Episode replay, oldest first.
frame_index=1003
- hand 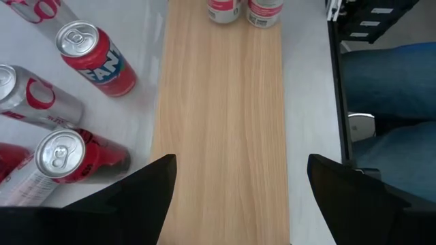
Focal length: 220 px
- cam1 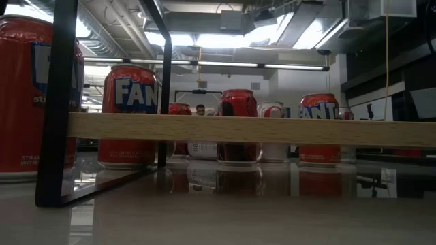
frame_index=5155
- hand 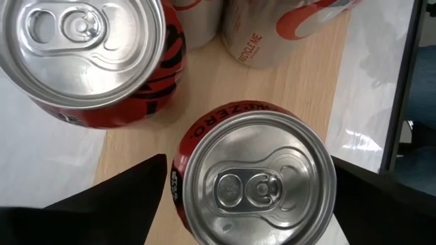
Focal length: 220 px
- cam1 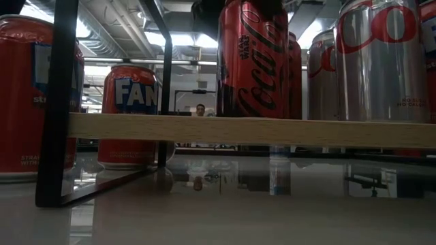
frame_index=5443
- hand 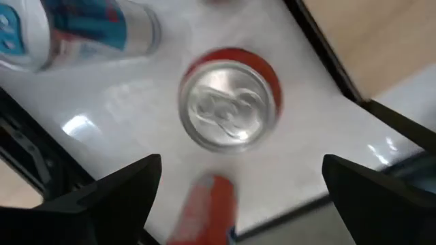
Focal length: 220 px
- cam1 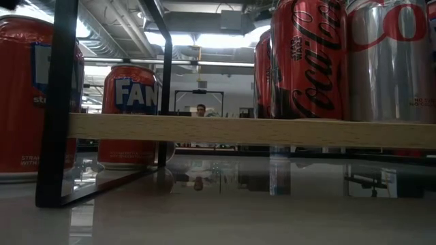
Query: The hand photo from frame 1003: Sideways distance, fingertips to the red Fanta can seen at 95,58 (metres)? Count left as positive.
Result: 0.171
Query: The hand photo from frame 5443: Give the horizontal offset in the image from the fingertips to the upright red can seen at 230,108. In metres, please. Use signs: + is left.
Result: 0.004
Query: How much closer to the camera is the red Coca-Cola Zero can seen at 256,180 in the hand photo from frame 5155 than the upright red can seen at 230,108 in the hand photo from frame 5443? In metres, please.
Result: 0.045
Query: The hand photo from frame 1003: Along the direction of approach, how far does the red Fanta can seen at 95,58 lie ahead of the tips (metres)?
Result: 0.197
